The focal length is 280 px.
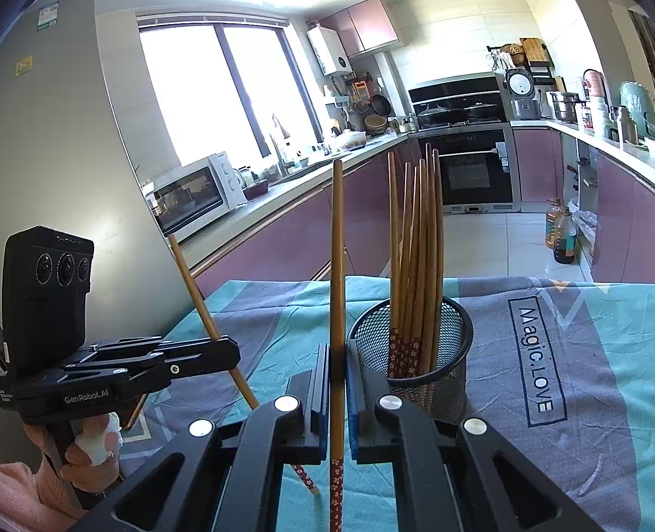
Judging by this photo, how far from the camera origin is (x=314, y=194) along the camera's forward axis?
1.137 meters

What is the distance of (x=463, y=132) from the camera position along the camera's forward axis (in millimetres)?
1817

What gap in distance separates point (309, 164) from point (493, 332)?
1.691 m

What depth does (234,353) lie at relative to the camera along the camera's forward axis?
147 mm

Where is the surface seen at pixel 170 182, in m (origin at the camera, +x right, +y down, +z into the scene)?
(-0.550, -0.300, 0.820)

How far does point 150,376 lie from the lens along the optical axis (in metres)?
0.111

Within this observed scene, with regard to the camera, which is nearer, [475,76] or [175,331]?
[175,331]

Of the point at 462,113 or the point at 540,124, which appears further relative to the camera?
the point at 462,113

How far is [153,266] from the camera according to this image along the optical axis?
0.529 meters

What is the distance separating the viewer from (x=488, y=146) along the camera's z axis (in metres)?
1.760

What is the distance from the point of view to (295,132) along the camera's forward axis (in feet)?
6.673

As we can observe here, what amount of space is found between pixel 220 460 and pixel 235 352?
3.57 inches

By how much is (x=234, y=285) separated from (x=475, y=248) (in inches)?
64.54

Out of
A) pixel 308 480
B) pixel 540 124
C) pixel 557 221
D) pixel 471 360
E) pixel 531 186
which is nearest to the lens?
pixel 308 480

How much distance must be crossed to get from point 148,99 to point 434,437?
157.7 cm

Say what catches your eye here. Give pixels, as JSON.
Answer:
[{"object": "black mesh cup", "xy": [446, 393]}]

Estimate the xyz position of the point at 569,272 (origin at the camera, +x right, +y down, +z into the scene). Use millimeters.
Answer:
(1395, 10, 1130)

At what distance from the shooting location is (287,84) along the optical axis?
1.941 m
